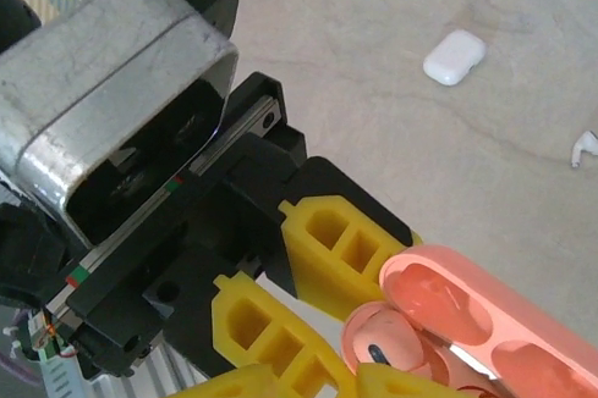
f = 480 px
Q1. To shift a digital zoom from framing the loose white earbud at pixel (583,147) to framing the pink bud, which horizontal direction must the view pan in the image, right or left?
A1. left

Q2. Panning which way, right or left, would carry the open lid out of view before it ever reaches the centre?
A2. left

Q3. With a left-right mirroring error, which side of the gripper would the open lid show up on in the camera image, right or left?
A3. left

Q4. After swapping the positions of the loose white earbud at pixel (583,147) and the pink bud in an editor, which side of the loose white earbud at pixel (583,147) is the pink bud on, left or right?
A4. right

